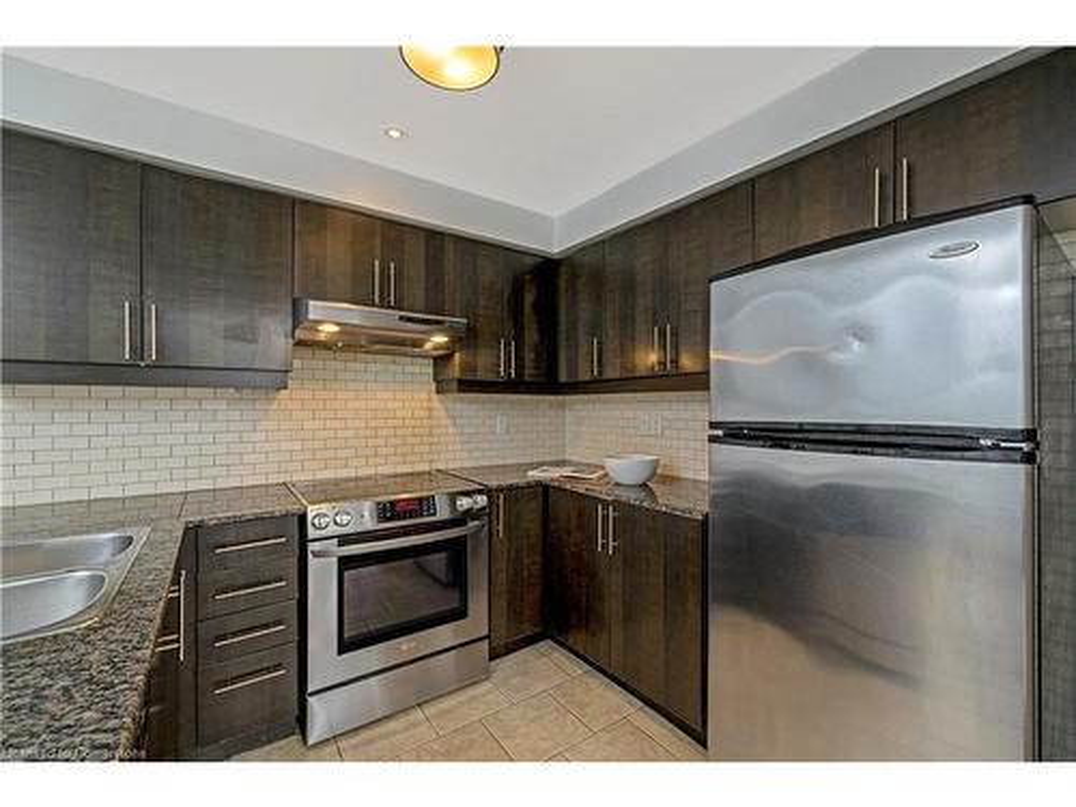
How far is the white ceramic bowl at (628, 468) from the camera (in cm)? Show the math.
Opposite edges: (604, 468), (658, 468)
Physical size ≈ 27.2 cm
Size in pixels = 658 - 604 = 54 px
Focal length ≈ 480 px
Depth = focal length * physical size / size in pixels = 480 * 27.2 / 54 = 241.8 cm
